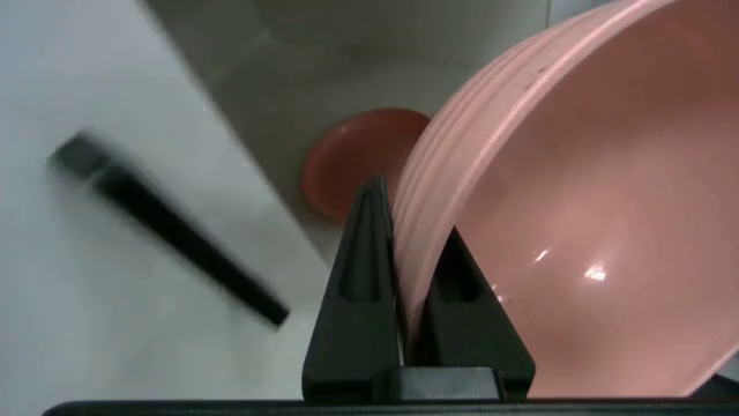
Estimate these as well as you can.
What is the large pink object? It is a shiny, rounded dish that looks like a bowl.
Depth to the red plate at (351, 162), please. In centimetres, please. 45.0 cm
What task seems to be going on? Picking up or moving dishes
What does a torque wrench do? It tightens a bolt or nut to a set amount of torque.
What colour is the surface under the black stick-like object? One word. White
